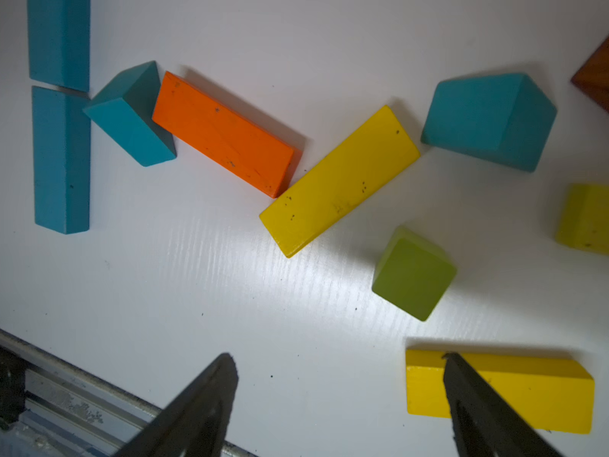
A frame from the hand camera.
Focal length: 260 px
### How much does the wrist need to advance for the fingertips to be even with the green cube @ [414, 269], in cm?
4.0 cm.

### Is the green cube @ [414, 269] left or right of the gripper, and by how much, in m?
Right 0.038 m.

